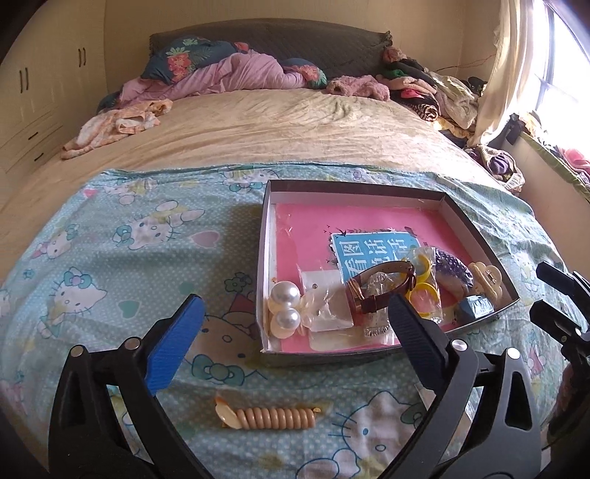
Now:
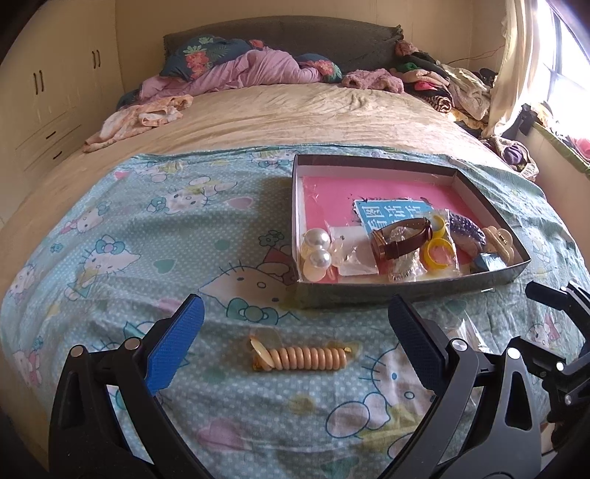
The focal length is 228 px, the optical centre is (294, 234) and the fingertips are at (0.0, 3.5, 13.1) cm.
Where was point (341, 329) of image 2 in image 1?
[310, 391]
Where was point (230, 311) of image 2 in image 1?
[195, 368]
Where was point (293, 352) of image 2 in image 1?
[260, 413]
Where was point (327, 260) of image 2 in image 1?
[296, 320]
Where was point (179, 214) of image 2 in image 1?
[141, 250]
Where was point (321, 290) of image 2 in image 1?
[288, 356]
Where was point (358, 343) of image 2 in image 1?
[328, 402]
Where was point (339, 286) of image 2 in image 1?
[307, 355]
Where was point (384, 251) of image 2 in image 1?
[360, 304]
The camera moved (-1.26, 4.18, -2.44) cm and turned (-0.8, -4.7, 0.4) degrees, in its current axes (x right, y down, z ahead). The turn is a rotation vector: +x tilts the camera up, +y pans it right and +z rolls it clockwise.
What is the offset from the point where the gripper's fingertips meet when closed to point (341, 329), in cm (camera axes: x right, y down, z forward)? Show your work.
Same point in image 1: (310, 391)
Lens distortion: too large to triangulate
Estimated depth ≈ 16.7 cm
Right of the camera ≈ 3.7 cm
Down from the camera ≈ 7.6 cm
From the fingertips = (right, down, depth) − fingertips = (3.7, 7.6, 16.7) − (0.0, 3.5, 13.1) = (3.7, 4.1, 3.6) cm
Between the fingers? no
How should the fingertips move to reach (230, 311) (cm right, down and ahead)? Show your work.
Same point in image 1: (195, 368)
Lens distortion: too large to triangulate
Estimated depth ≈ 17.8 cm
Right of the camera ≈ -5.3 cm
Down from the camera ≈ 6.5 cm
From the fingertips = (right, down, depth) − fingertips = (-5.3, 6.5, 17.8) − (0.0, 3.5, 13.1) = (-5.3, 3.0, 4.7) cm
Between the fingers? no
